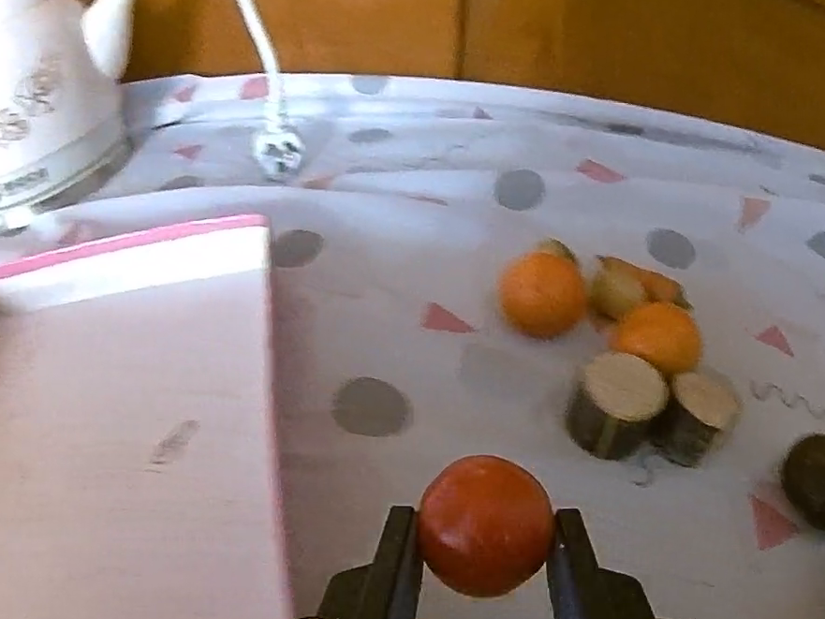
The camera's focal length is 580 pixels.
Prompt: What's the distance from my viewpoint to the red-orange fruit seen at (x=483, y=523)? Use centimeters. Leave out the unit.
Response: 11.0

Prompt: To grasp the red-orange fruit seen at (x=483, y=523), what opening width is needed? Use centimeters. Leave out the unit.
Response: 2.8

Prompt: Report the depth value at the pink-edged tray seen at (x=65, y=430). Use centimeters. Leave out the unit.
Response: 19.2

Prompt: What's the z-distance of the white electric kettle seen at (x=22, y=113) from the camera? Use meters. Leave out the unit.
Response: 0.257

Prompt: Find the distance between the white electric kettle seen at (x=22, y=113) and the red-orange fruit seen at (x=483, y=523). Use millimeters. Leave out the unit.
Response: 387

